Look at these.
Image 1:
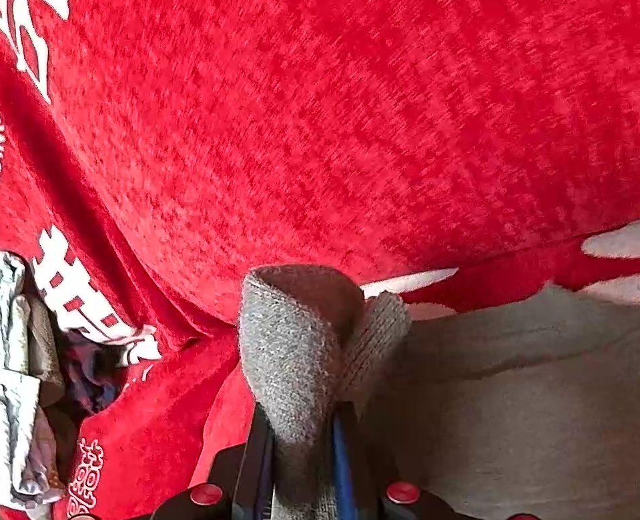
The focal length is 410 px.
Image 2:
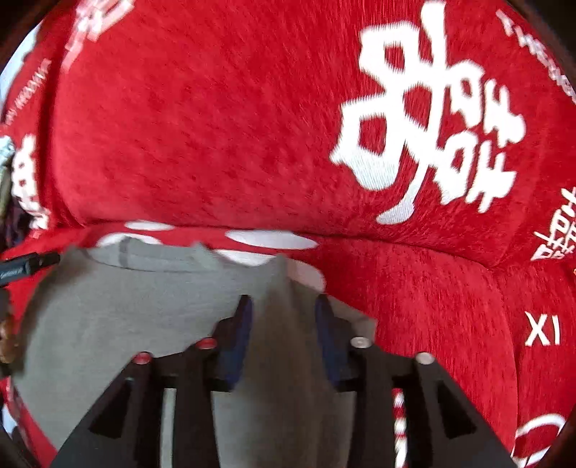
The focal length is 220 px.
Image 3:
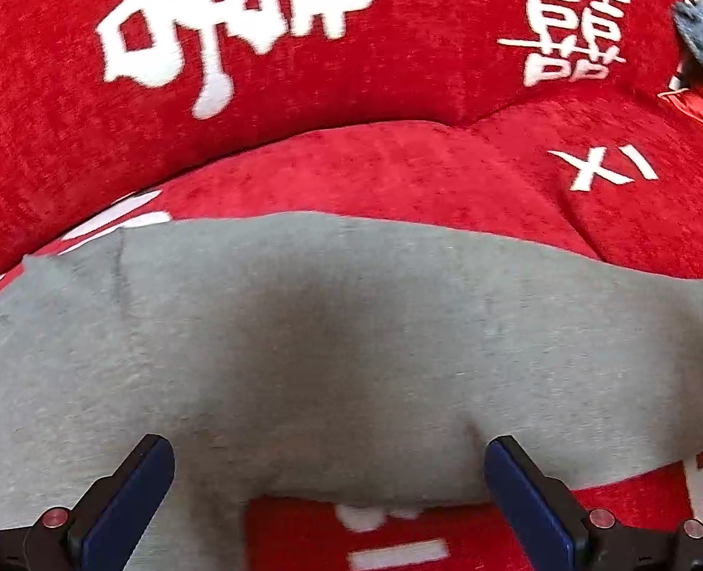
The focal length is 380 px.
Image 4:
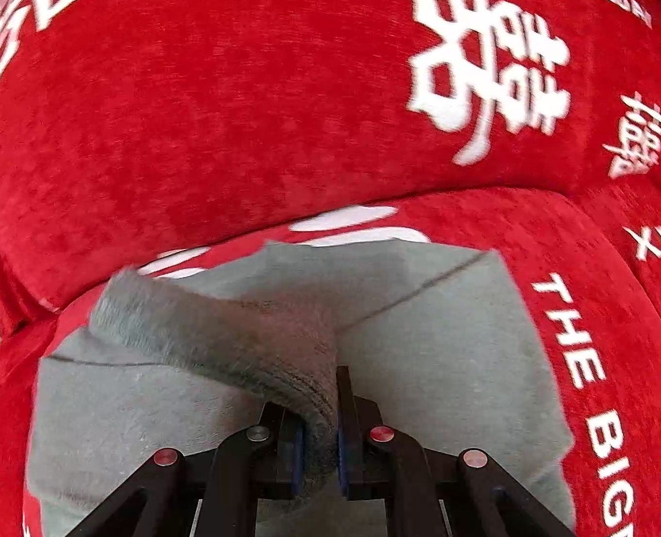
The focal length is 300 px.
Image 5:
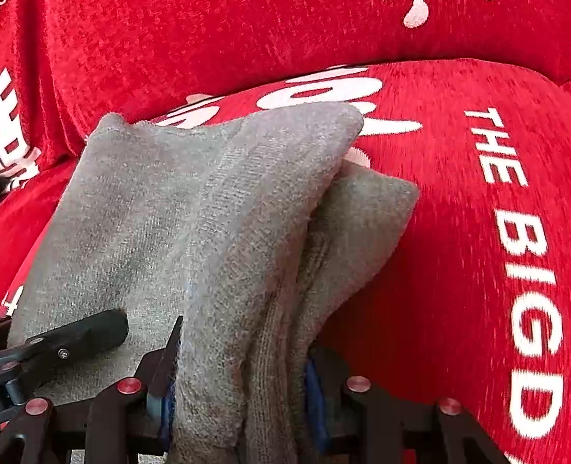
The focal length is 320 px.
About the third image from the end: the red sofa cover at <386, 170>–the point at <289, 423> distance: 7.1 inches
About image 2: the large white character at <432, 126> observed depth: 4.6 inches
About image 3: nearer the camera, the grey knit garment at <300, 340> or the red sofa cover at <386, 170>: the grey knit garment
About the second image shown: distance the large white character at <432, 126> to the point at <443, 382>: 6.2 inches
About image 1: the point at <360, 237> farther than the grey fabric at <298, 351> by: 4.9 inches
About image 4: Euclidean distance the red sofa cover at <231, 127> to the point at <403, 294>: 6.7 inches
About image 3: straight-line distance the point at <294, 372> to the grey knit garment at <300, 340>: 0.6 inches
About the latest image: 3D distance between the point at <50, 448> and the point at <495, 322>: 7.0 inches
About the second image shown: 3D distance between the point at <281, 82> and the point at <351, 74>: 1.9 inches
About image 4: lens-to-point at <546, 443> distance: 4.3 inches
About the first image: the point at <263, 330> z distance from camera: 4.2 inches
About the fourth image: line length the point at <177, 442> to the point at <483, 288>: 9.3 inches
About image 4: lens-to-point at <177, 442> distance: 6.1 inches
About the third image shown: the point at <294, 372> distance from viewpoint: 5.7 inches
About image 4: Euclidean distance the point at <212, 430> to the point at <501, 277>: 8.9 inches
